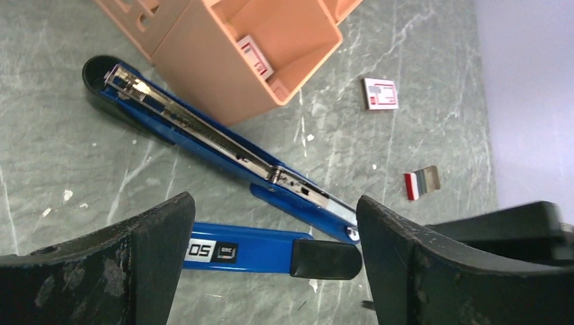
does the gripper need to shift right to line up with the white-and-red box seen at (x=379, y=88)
yes
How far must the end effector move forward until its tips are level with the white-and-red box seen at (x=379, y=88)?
9.0 inches
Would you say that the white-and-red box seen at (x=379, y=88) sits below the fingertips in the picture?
no
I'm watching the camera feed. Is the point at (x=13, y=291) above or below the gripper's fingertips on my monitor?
below
